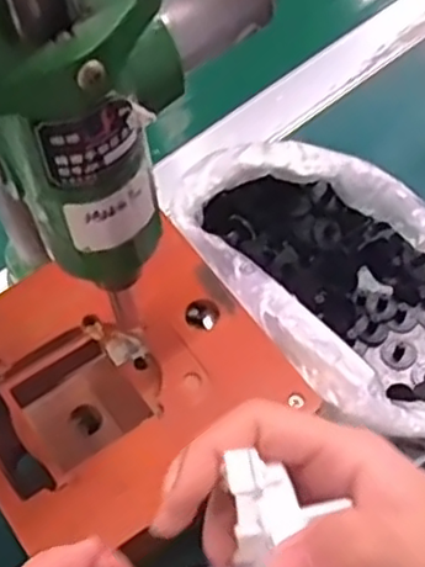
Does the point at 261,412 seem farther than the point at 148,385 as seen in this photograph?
No

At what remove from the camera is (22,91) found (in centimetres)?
22.1

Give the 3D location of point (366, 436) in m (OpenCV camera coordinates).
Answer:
(0.050, 0.050, 0.249)

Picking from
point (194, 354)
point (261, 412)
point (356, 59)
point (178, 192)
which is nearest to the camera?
point (261, 412)

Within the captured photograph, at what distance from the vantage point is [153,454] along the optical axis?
0.360 meters

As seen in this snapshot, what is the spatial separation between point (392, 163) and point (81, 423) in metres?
0.286

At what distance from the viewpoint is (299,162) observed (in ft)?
1.547

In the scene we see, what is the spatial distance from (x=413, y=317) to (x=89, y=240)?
25.5cm

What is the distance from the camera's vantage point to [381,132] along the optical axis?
560 mm

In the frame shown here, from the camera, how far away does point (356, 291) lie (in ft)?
1.525

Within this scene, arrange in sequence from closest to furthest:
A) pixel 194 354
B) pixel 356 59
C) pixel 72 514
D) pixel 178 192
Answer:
pixel 72 514, pixel 194 354, pixel 178 192, pixel 356 59

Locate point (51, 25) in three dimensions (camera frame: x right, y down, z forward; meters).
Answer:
(-0.043, -0.068, 0.216)

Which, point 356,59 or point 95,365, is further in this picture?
point 356,59

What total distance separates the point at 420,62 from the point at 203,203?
9.24 inches

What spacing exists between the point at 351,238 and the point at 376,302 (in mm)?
48

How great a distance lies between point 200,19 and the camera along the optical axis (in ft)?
0.917

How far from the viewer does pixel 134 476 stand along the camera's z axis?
1.160 ft

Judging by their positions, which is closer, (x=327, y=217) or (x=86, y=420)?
(x=86, y=420)

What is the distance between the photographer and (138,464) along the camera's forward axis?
358mm

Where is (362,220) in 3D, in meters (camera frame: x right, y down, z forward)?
(0.094, -0.039, 0.490)

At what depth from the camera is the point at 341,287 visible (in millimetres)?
462

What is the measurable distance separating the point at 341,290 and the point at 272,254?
4.7 centimetres

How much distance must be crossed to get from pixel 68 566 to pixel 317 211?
30.3 centimetres
